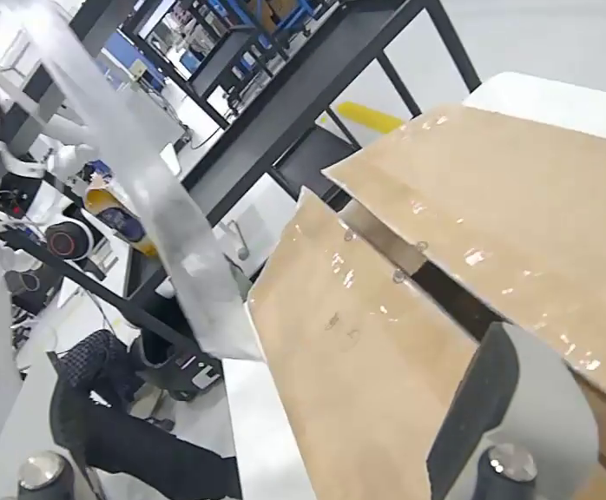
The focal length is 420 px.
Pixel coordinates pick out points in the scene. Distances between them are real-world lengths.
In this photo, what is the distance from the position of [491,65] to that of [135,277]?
64.66 inches

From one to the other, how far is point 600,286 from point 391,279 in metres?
0.10

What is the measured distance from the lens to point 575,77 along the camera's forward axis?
1426 millimetres

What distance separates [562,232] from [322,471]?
173 mm

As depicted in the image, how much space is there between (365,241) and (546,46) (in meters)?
1.75

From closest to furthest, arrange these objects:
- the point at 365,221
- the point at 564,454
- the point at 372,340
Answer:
the point at 564,454, the point at 372,340, the point at 365,221

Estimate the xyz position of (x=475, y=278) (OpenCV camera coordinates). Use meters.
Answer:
(0.082, 0.014, 0.202)

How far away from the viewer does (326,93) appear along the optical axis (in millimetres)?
727

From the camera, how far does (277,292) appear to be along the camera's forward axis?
0.35 meters

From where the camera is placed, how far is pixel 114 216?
2.779 ft

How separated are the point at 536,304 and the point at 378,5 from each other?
32.93 inches

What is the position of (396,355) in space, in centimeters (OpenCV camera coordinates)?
(4.9, 5.7, 21.9)

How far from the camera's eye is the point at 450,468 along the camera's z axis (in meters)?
0.08

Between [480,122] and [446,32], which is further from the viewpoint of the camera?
[446,32]

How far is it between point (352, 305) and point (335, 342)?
0.03 meters

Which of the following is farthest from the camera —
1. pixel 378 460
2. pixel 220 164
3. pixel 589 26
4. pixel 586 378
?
pixel 589 26

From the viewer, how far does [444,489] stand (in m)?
0.08

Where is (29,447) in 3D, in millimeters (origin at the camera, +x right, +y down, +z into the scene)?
(-55, 39, 76)

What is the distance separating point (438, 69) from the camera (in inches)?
78.33

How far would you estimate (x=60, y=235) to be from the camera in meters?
1.34

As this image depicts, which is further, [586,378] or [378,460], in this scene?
[378,460]

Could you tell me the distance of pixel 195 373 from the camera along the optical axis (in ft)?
4.96

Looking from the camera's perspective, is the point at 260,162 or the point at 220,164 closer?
the point at 260,162
